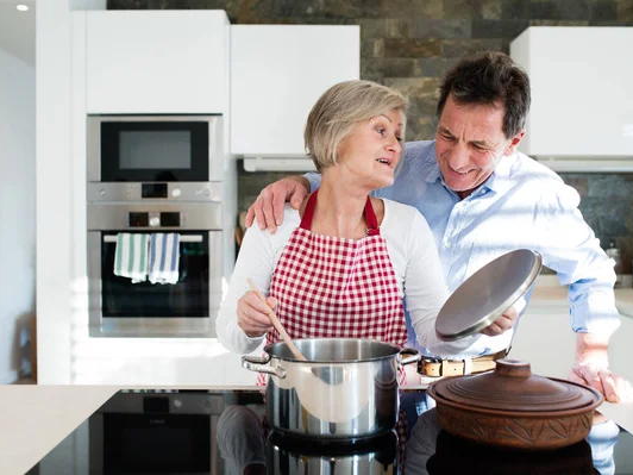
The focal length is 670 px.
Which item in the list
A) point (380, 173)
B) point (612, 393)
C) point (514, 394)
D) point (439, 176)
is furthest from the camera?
point (439, 176)

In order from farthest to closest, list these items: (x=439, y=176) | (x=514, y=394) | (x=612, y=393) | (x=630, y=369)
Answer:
(x=630, y=369)
(x=439, y=176)
(x=612, y=393)
(x=514, y=394)

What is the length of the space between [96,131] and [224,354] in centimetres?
122

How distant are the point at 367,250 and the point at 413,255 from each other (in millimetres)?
117

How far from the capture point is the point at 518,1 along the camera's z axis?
3.77 metres

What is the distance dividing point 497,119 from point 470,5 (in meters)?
2.28

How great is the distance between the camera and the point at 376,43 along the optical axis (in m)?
3.77

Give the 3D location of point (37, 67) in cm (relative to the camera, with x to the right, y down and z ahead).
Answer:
(-131, -80, 315)

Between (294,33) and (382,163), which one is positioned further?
(294,33)

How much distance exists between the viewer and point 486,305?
0.99 meters

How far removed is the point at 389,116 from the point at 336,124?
0.42ft

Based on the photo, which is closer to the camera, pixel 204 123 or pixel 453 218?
pixel 453 218

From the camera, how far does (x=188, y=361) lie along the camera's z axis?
3.20 m

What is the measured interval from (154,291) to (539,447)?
2.52 m

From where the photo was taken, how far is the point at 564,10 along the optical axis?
12.4ft

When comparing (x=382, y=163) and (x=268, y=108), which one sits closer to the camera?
(x=382, y=163)

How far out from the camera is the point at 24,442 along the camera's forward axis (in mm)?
1027

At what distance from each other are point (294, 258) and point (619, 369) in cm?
220

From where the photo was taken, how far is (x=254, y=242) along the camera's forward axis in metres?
1.61

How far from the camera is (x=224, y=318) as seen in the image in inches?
59.2

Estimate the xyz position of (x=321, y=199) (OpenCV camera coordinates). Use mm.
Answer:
(13, -94, 1652)

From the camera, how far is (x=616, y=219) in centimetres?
383

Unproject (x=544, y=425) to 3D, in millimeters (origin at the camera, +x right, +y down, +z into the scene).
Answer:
(316, 261, 931)
